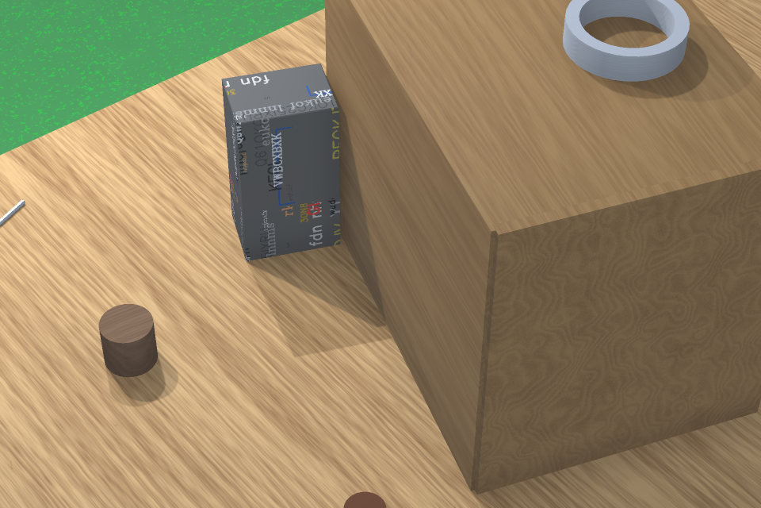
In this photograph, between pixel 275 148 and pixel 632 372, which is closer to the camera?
pixel 632 372

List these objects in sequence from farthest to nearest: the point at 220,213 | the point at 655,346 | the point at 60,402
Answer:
1. the point at 220,213
2. the point at 60,402
3. the point at 655,346

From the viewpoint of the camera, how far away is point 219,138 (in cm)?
162.9

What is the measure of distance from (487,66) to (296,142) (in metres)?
0.242

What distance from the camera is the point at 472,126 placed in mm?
1182

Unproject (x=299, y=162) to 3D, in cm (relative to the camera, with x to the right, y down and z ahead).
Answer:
(-7.4, -8.3, 142.9)

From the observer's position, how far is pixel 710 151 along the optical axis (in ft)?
3.819

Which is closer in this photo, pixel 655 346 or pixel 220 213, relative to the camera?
pixel 655 346

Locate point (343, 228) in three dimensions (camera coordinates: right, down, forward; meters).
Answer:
(-0.035, -0.025, 1.508)

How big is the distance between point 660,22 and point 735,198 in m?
0.186

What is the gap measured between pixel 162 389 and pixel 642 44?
1.668ft

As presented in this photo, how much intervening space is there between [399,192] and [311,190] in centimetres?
18.1

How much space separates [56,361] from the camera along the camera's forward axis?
140.3 centimetres

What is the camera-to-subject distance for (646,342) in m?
1.242

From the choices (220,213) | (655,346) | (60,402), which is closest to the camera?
(655,346)

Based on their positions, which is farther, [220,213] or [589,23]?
[220,213]

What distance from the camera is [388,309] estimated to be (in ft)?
4.653

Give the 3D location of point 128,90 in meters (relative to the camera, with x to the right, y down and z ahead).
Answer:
(-0.502, -0.324, 3.125)

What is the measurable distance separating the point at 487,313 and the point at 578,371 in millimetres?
119

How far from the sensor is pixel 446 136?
46.20 inches

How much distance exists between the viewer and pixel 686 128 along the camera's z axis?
118.3 cm

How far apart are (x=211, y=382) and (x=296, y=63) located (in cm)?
46.9

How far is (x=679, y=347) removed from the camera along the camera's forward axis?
126.2 centimetres
